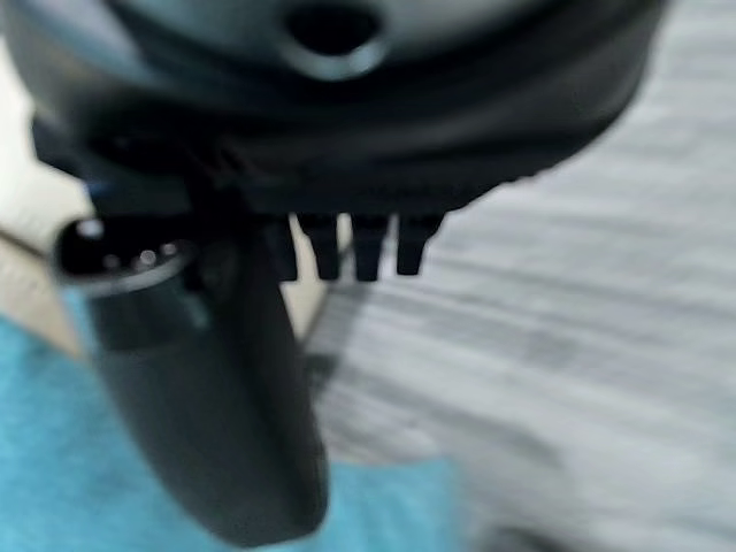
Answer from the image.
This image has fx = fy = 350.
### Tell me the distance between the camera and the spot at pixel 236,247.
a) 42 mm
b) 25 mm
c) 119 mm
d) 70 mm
d

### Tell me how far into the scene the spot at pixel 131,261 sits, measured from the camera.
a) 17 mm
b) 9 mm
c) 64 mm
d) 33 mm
c

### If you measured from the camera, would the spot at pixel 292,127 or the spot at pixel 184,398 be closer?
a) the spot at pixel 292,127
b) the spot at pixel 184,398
a

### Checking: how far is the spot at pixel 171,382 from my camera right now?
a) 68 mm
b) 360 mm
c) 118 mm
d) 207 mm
a

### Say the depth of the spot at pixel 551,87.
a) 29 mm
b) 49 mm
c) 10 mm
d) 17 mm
b

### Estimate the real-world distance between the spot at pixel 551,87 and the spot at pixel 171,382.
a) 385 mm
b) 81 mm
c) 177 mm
b

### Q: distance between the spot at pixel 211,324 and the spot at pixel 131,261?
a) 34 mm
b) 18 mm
b

